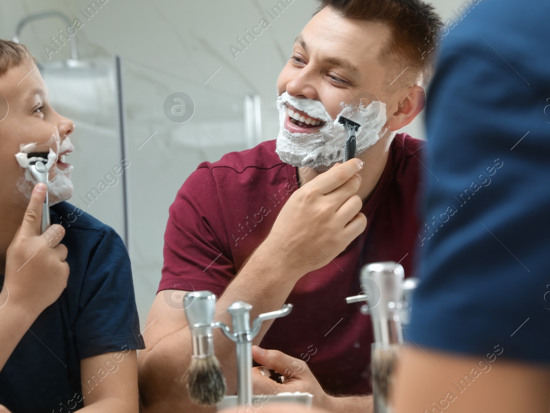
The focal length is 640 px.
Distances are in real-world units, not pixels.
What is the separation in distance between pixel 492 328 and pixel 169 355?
1.54 feet

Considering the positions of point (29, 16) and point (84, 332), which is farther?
point (29, 16)

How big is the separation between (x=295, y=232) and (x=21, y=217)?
295 mm

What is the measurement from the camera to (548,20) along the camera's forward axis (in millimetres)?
236

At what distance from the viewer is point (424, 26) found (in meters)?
0.67

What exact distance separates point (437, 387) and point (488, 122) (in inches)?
3.9

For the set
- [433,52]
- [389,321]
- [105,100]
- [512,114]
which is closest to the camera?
[512,114]

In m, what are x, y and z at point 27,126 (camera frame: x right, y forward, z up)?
(-0.27, 0.69, 0.09)

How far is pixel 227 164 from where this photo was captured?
716 mm

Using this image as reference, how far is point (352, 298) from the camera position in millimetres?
613

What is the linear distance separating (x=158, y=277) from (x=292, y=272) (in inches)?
5.8

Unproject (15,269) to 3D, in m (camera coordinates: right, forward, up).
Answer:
(-0.27, 0.66, -0.07)

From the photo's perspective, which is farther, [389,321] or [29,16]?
[29,16]

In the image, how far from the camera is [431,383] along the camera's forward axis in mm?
239

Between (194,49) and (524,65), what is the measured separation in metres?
0.54

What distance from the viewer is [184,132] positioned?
774 millimetres

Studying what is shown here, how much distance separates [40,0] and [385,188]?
0.61m

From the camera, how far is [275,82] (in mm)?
701

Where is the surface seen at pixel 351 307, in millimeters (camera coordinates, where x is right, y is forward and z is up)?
(75, 627, -99)

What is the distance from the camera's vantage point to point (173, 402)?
2.10ft

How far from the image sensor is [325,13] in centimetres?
68

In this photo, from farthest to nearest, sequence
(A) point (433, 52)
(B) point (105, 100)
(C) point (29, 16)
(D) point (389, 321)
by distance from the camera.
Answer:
1. (C) point (29, 16)
2. (B) point (105, 100)
3. (A) point (433, 52)
4. (D) point (389, 321)
